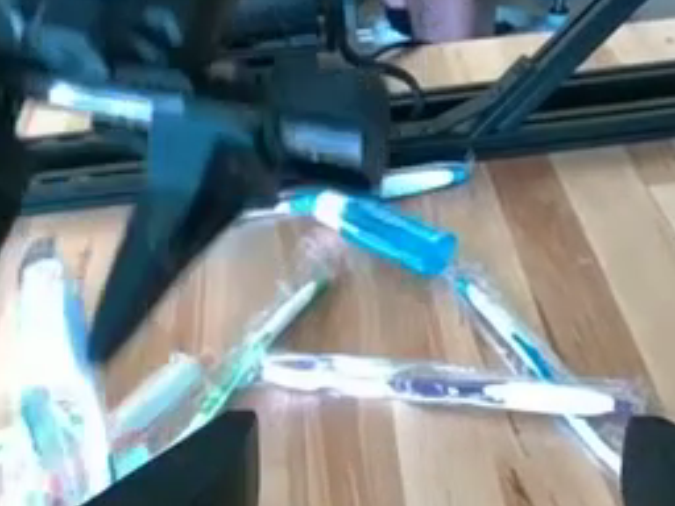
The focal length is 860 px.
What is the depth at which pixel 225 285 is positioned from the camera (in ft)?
1.698

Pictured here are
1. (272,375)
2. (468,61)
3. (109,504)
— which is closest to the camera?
(109,504)

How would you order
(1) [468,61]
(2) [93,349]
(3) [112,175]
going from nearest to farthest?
(2) [93,349] < (3) [112,175] < (1) [468,61]

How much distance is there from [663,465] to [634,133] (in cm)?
53.8

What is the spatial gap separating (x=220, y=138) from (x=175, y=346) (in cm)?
26.0

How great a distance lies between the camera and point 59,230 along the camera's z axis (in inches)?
22.91

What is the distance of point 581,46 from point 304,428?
0.306m

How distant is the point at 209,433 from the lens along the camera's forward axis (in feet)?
0.321

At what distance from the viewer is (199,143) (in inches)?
9.47

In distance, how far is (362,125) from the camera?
0.239m

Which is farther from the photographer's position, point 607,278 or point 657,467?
point 607,278

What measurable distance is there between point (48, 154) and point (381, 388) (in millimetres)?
329

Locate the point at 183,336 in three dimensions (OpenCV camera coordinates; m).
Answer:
(-0.087, 0.048, 0.487)

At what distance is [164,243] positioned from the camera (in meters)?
0.247

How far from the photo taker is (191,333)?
19.23 inches

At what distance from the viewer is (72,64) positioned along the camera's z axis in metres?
0.262

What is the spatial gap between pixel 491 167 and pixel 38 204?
0.312 meters

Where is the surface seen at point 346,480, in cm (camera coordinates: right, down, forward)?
(0.4, 10.8, 39.5)

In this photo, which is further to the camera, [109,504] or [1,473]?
[1,473]

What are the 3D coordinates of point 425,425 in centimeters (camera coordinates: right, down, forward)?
(4.4, 8.6, 41.7)

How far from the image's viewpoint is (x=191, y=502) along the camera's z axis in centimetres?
7.8

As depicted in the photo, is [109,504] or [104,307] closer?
[109,504]

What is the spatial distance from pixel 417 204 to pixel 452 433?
0.194 metres
